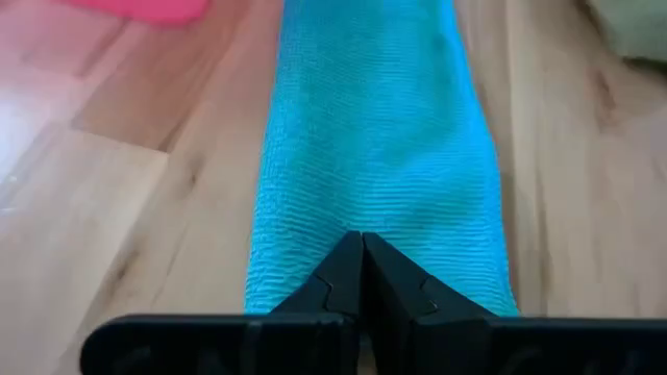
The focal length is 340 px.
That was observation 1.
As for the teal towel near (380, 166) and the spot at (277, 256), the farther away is the teal towel near (380, 166).
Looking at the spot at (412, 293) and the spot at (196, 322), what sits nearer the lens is the spot at (196, 322).
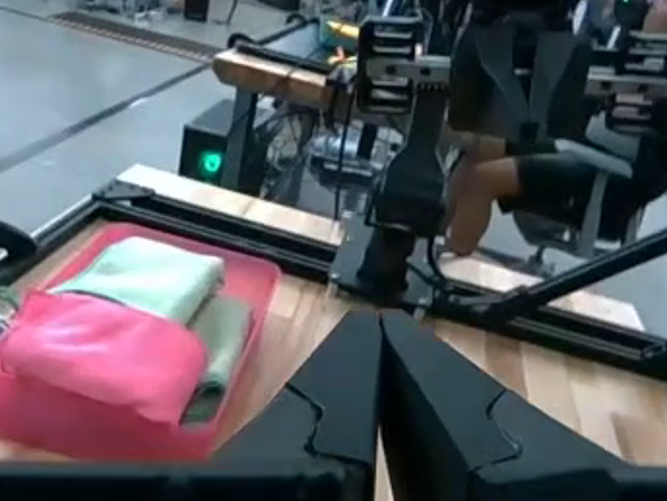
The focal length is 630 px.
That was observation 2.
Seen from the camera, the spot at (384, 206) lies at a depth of 71.2cm.
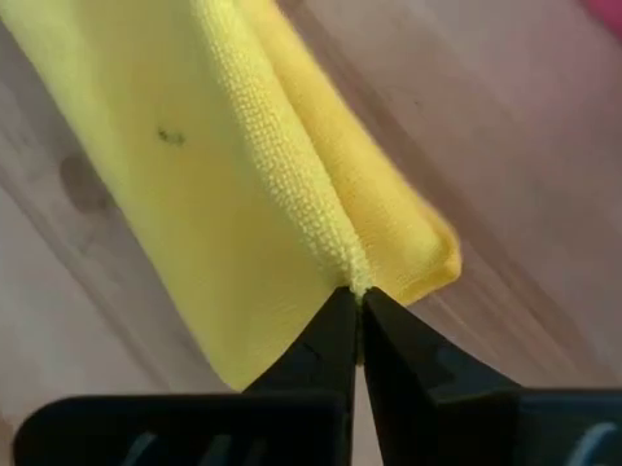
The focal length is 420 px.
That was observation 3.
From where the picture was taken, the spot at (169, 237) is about 16.6cm away.
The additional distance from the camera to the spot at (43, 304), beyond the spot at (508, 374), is 3.5cm.
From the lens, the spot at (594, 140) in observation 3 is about 15.1cm away.
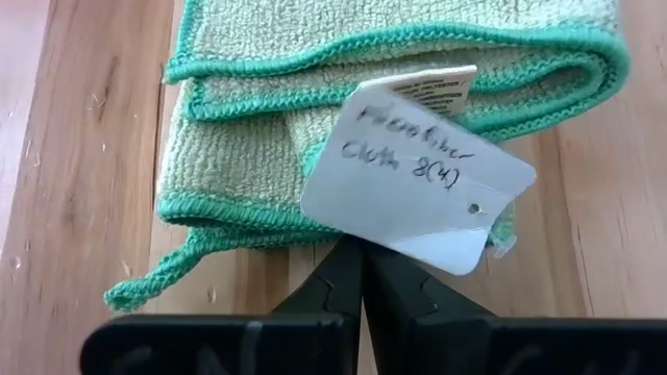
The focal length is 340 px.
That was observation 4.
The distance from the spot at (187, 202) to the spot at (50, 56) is 8.1cm.
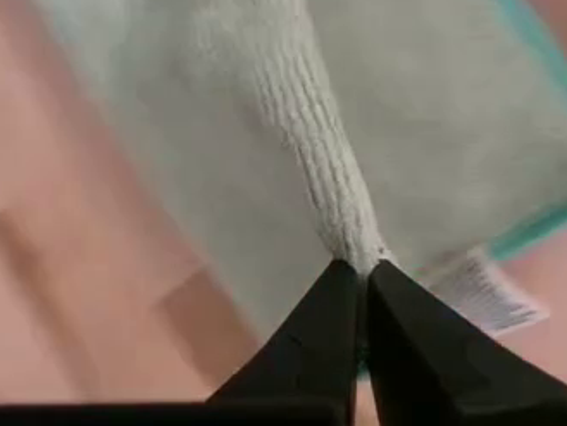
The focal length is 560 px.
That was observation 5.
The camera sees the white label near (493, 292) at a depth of 16.0cm.
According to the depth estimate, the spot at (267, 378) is 6.3cm from the camera.
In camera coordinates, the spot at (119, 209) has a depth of 19.7cm.
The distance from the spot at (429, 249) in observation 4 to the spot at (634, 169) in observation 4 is 8.3cm.
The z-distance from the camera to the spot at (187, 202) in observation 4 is 8.7cm.
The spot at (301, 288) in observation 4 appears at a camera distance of 6.8cm.
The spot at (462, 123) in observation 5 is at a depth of 15.6cm.
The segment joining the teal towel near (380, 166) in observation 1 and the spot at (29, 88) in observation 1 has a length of 13.3cm.
